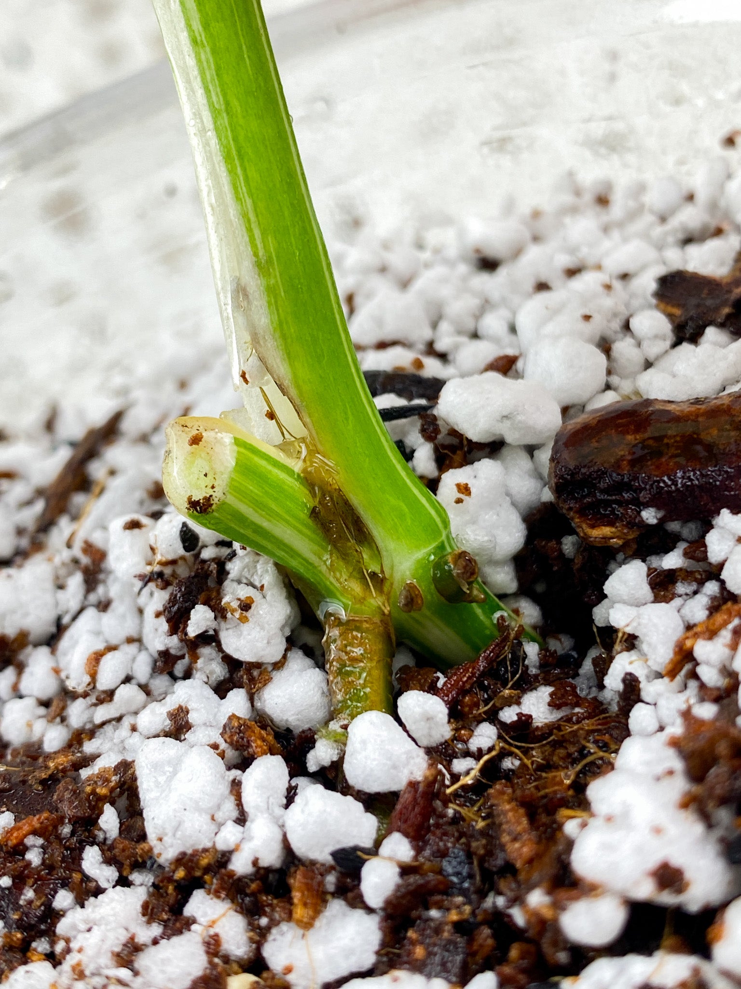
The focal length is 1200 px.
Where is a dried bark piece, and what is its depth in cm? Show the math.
Pixel: (74, 471)
Endpoints: (34, 531), (119, 409)
Size in the image = √((119 - 34)² + (531 - 409)²) = 149 px
Actual size ≈ 1.6 cm
Depth = focal length · actual size / size in the image = 1200 · 1.6 / 149 = 12.9 cm
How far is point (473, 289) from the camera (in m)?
0.13
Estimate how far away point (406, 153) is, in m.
0.15
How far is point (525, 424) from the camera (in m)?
0.10
